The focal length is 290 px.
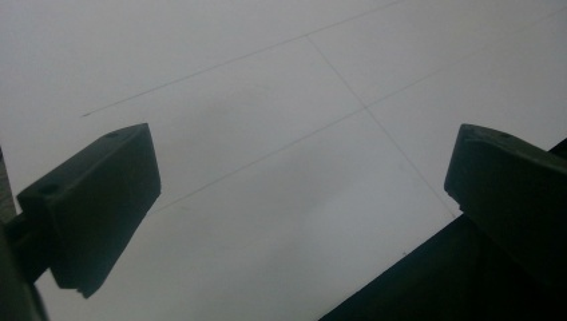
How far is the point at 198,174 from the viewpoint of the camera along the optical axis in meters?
0.200

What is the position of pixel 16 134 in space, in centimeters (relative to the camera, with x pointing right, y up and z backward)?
(-18.2, 1.8, -19.6)

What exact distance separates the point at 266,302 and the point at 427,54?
0.855 feet

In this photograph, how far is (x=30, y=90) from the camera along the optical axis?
0.697ft

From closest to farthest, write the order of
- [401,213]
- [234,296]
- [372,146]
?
[234,296] → [401,213] → [372,146]

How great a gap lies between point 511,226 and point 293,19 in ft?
0.859

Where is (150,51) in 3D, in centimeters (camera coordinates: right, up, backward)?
(-11.2, 9.2, -24.2)

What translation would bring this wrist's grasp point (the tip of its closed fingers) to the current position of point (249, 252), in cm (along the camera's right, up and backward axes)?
(-2.6, -6.2, -7.4)

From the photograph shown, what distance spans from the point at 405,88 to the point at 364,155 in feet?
0.271

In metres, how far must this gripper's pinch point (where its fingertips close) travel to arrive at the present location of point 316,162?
0.109

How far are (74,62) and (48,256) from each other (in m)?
0.232

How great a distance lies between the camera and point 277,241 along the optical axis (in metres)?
0.186

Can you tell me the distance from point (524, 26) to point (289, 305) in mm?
373

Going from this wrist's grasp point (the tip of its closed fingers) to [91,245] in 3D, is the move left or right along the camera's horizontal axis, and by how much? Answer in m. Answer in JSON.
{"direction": "left", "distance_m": 0.045}

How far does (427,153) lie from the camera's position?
0.229 m

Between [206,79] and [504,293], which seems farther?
[206,79]

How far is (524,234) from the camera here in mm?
67

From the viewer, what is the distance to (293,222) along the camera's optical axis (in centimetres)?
19.3

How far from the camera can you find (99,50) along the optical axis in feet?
0.775

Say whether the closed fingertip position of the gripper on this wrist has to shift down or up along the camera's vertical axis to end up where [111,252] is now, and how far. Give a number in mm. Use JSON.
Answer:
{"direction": "down", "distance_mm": 26}

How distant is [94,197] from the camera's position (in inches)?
2.41

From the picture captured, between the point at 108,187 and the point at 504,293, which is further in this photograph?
the point at 504,293

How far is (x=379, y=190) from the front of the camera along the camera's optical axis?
0.210 metres

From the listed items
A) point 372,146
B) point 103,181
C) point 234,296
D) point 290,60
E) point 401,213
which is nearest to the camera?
point 103,181

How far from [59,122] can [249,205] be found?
14.8cm

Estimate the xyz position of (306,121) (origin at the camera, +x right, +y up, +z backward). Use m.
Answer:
(0.018, 0.031, -0.229)

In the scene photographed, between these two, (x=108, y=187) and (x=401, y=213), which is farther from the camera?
(x=401, y=213)
